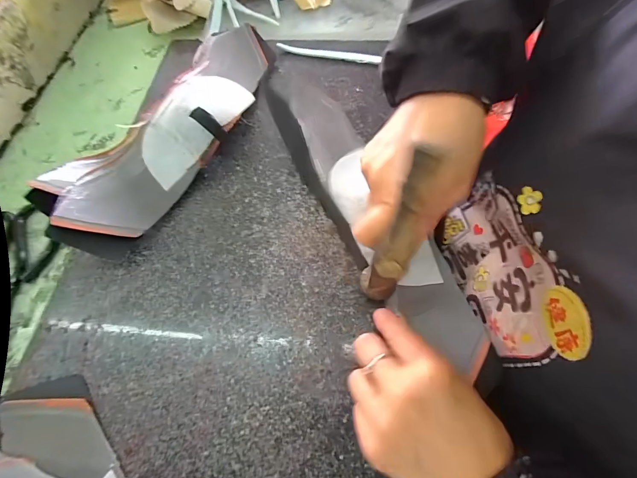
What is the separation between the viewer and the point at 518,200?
0.22 m

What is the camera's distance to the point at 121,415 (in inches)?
9.95

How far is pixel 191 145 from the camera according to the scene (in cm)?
33.5

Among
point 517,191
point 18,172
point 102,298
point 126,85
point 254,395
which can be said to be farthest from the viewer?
point 126,85

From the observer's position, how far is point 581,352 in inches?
7.29

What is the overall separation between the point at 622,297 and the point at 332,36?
1.437 ft

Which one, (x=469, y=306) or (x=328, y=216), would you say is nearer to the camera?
(x=469, y=306)

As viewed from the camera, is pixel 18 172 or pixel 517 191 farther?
pixel 18 172

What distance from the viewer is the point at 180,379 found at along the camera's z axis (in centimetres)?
26.3

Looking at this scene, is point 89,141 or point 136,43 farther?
point 136,43

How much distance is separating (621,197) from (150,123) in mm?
363

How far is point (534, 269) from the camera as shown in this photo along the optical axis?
0.743ft

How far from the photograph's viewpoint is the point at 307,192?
338mm

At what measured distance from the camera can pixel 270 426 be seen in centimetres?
24.4

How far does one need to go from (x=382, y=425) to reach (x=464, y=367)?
93 mm

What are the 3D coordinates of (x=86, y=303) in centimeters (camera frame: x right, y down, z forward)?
(-20.2, 5.6, 29.6)

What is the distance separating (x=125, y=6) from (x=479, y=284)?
65.6cm

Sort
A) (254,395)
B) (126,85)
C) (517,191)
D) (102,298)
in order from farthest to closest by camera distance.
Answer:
(126,85)
(102,298)
(254,395)
(517,191)

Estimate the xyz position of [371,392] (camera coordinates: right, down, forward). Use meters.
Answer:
(0.032, 0.094, 0.207)

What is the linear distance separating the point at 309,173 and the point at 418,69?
13.9 cm

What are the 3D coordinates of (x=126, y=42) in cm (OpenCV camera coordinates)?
(-29.5, -30.2, 52.2)

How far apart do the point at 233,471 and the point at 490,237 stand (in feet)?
0.85

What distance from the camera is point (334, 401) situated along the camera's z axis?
0.25m
